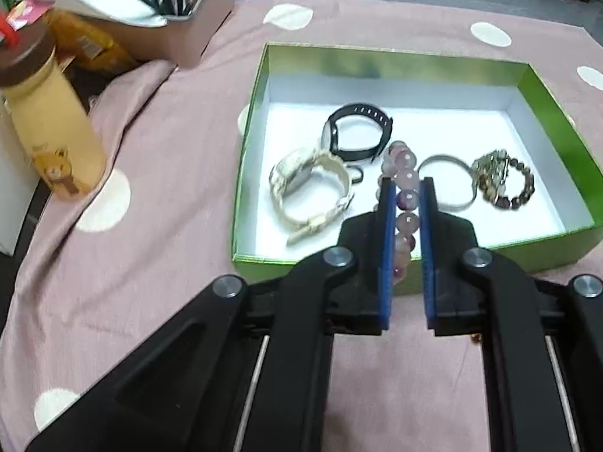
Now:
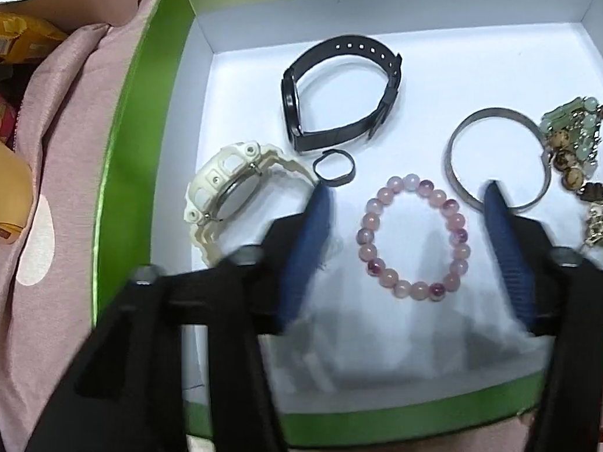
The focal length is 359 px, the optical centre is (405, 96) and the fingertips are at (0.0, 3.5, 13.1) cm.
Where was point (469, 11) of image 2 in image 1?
[433, 97]
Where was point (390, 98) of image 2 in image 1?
[385, 138]
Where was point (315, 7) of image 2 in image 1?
[336, 83]
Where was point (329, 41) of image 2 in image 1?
[351, 105]
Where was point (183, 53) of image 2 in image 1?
[263, 96]
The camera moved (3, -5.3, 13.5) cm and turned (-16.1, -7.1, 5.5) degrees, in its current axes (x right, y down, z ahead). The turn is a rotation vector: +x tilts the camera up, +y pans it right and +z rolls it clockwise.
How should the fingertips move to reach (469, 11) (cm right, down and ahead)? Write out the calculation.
Same point in image 1: (433, 97)
Lens distortion: too large to triangulate
Depth ≈ 22.3 cm
Right of the camera ≈ 4.2 cm
Down from the camera ≈ -5.4 cm
Offset = (right, down, depth) − fingertips = (4.2, -5.4, 22.3) − (0.0, 3.5, 13.1) = (4.2, -8.9, 9.2) cm
If I closed now, would that point be between the fingertips? no
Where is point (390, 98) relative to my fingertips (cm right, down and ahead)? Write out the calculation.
Same point in image 1: (385, 138)
Lens distortion: small
Without the rotation = (385, 138) rotated by (16.1, 7.1, -5.5) degrees = (429, 36)
Disparity in y = 36 − 98 = -62 px
Pixels from centre = 36 − 96 = -60 px
Depth = (focal length × move down − pixels from centre × move ahead) / disparity = (359 × (-5.3) − (-60) × 13.5) / (-62) = (-1902.7 − (-810)) / (-62) = -1092.7 / (-62) = 17.6 cm
Right of the camera = (x − centre x) × depth / focal length = (390 − 405) × 17.6 / 359 = -0.7 cm
Down from the camera = (y − centre y) × depth / focal length = (98 − 96) × 17.6 / 359 = 0.1 cm
Offset = (right, down, depth) − fingertips = (-0.7, 0.1, 17.6) − (0.0, 3.5, 13.1) = (-0.7, -3.4, 4.5) cm
If I closed now, would that point be between the fingertips? no
